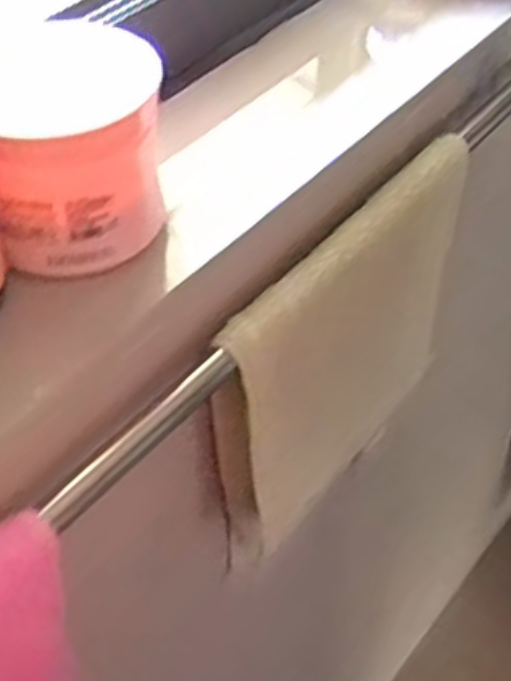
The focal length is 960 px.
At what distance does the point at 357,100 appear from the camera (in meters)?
0.89

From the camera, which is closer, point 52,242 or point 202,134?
point 52,242

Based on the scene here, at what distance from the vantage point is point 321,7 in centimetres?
81.8

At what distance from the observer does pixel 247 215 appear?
1.19 metres

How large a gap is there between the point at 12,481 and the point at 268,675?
1.19m

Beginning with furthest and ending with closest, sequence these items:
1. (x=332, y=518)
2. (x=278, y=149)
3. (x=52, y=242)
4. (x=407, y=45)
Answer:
1. (x=332, y=518)
2. (x=278, y=149)
3. (x=407, y=45)
4. (x=52, y=242)

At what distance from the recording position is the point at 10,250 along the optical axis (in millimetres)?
475

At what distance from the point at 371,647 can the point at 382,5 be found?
44.80 inches

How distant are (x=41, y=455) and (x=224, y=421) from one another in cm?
10.9

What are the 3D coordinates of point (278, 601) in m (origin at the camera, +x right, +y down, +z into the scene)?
(0.037, 0.430, 1.554)

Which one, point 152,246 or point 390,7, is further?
point 390,7

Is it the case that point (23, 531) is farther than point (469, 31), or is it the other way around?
point (469, 31)

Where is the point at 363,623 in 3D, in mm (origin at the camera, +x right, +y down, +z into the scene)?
(181, 472, 1567)

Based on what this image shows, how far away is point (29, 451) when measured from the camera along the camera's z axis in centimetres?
51.6

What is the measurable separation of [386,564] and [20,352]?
3.769 feet

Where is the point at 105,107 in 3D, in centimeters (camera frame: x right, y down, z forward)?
(-7.6, -11.6, 49.5)

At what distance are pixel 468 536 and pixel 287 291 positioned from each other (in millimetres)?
1056

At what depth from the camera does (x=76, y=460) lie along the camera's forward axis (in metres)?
0.53

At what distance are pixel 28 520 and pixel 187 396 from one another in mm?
137

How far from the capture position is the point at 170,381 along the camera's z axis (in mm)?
527

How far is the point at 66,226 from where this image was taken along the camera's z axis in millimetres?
465

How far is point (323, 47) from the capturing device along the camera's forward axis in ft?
2.84

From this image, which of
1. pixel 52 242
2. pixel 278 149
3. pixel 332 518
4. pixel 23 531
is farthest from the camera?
pixel 332 518
